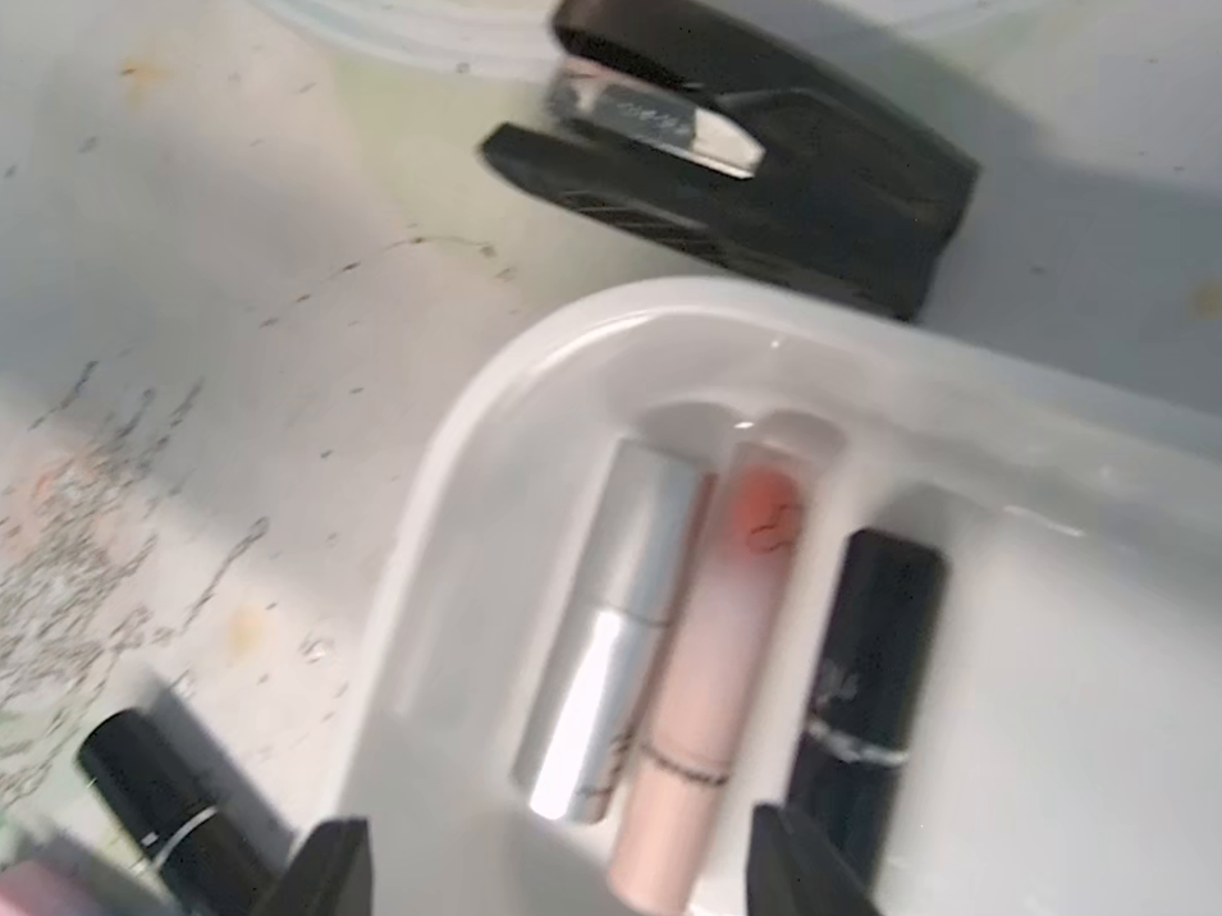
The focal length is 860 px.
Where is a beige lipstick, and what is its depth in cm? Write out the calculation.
Pixel: (750, 535)
Edge pixels: (662, 672), (751, 699)
Apparent size = √((751 - 662)² + (699 - 672)²) = 93 px
True size ≈ 1.9 cm
Depth = focal length · true size / apparent size = 860 · 1.9 / 93 = 17.6 cm
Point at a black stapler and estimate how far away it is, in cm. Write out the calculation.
Pixel: (717, 146)
Edge pixels: (557, 74), (948, 240)
Apparent size = √((948 - 557)² + (240 - 74)²) = 425 px
True size ≈ 9.1 cm
Depth = focal length · true size / apparent size = 860 · 9.1 / 425 = 18.4 cm
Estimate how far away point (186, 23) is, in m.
0.28
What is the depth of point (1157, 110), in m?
0.18
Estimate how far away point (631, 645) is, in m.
0.18
